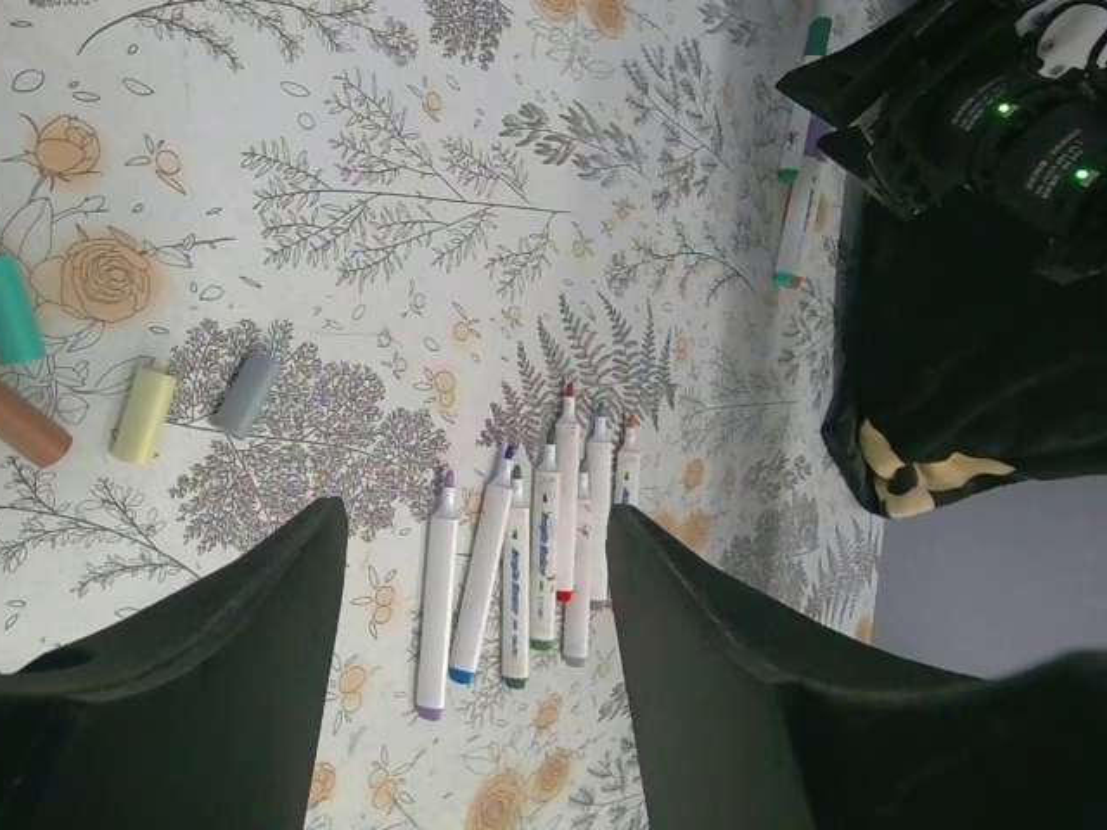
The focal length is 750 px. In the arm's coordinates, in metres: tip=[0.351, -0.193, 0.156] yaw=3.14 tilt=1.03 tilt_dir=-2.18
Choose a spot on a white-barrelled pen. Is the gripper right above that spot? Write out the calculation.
White-barrelled pen: at (485, 557)
Spot straight below the gripper: (193, 447)
Gap right in the image ≈ 0.129 m
Gap up in the image ≈ -0.062 m
Image right, in the arm's axes = (cos(yaw), sin(yaw)) = (cos(3.14), sin(3.14)) = (-1.000, 0.002)
Image up, in the arm's axes = (-sin(yaw), cos(yaw)) = (-0.002, -1.000)
Move = gap right × image right + gap up × image up = 0.129 × (-1.000, 0.002) + (-0.062) × (-0.002, -1.000) = (-0.129, 0.062) m
Goal = tip + move = (0.351, -0.193) + (-0.129, 0.062) = (0.222, -0.131) m
Distance to move = √((-0.129)² + 0.062²) = 0.143 m
Lined up (within 0.02 m)? 0.143 ≥ 0.02, so no
